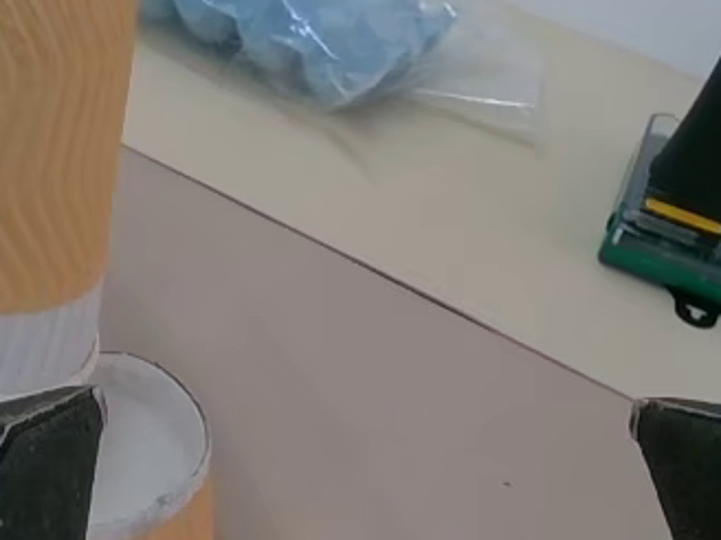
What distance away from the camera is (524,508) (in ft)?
0.974

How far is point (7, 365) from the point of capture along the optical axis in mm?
176

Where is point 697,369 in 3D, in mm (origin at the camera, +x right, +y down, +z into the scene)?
(149, 45, 389)

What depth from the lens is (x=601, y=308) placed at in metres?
0.412

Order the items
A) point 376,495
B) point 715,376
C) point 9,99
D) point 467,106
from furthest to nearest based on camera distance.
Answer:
point 467,106
point 715,376
point 376,495
point 9,99

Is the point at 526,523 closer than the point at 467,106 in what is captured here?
Yes

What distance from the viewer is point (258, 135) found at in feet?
1.554

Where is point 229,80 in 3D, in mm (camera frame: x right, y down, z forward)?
(-77, -110, 519)

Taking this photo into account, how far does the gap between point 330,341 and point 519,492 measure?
3.81 inches

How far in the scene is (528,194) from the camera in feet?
1.597

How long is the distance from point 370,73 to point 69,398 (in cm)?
44.5

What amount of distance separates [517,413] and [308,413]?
0.084 meters

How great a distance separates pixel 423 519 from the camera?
28.3cm

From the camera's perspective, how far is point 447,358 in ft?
1.171

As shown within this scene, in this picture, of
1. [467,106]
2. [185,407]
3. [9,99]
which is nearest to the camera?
[9,99]

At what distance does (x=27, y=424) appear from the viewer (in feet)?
0.248

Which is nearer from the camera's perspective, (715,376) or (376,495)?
(376,495)

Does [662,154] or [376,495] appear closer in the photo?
[376,495]

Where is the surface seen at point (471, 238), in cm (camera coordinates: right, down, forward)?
(5.4, -1.5, 43.7)

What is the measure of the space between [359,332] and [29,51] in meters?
0.225

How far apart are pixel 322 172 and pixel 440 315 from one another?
0.383 ft

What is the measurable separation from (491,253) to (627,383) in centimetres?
9.7

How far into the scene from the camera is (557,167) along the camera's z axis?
517 millimetres
